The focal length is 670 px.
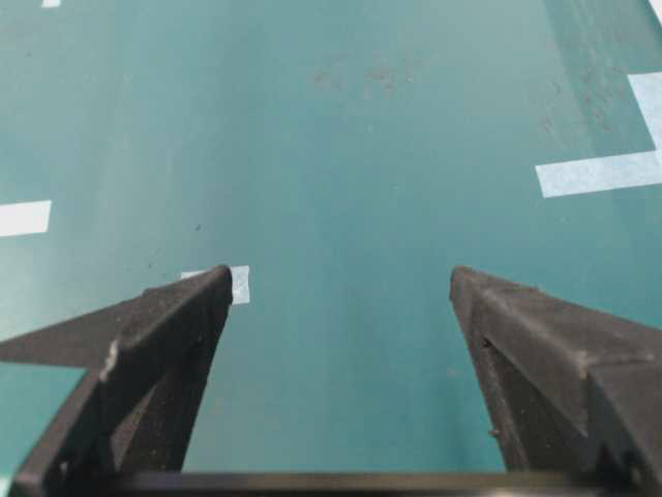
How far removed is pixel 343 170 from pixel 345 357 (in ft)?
0.31

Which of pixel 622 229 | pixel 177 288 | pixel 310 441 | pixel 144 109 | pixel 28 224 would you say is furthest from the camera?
pixel 144 109

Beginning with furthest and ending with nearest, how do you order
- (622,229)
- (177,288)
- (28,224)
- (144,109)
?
1. (144,109)
2. (28,224)
3. (622,229)
4. (177,288)

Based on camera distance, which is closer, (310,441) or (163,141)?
(310,441)

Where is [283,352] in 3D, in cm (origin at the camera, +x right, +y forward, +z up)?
(-1.7, 26.4, -3.7)

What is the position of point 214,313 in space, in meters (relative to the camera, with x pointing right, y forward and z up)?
(-0.024, 0.143, -0.012)

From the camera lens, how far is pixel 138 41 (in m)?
0.37

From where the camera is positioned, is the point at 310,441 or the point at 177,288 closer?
the point at 177,288

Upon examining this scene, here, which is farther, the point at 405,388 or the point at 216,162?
the point at 216,162

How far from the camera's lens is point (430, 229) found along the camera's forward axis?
28.9 centimetres

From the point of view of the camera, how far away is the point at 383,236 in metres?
0.29

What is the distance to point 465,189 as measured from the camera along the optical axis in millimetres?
299

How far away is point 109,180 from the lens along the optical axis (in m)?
0.32

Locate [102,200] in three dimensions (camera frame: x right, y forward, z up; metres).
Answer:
(-0.105, 0.314, 0.027)

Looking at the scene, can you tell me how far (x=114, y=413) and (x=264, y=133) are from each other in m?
0.25

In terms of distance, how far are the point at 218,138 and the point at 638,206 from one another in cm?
19.4

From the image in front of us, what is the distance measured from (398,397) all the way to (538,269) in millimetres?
80

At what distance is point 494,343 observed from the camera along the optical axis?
127 millimetres

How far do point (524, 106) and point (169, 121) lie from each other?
175 mm

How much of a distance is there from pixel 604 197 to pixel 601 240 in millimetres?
23

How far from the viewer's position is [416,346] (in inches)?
10.28

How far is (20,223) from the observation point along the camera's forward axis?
12.23 inches

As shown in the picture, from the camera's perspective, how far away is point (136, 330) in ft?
0.34
